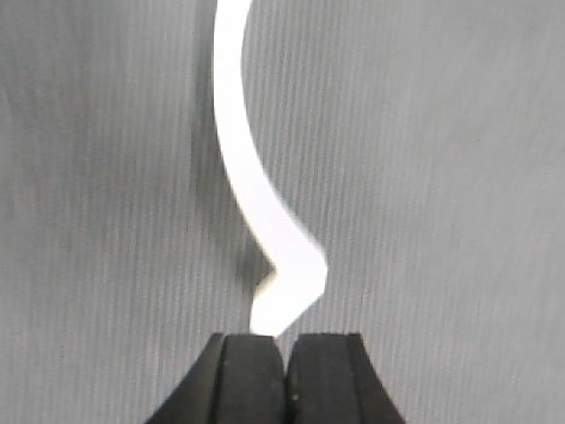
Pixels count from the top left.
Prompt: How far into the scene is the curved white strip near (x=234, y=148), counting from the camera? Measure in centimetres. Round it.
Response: 18 cm

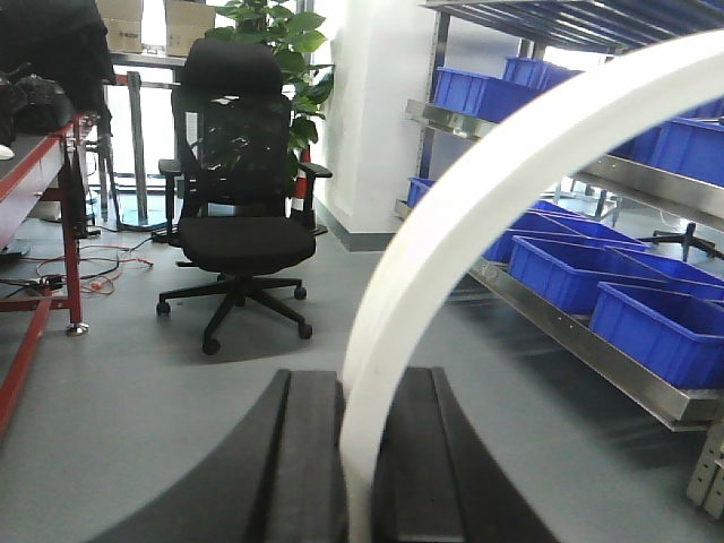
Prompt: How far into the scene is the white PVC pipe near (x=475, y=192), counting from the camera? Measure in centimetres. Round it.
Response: 8 cm

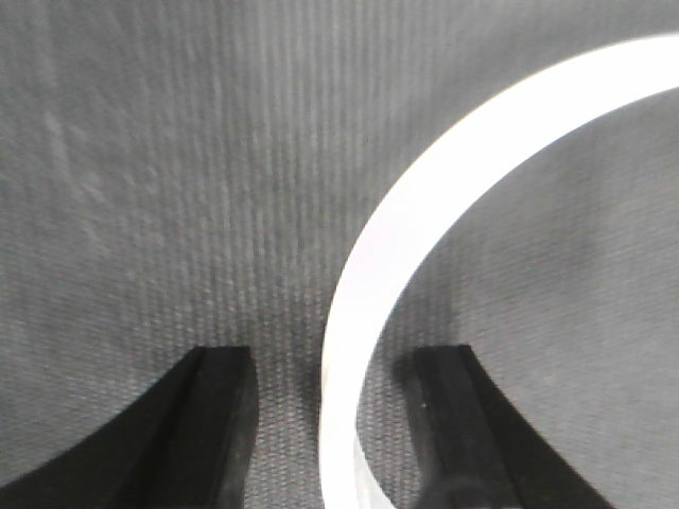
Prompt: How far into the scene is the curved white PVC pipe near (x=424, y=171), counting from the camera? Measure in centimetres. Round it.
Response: 10 cm

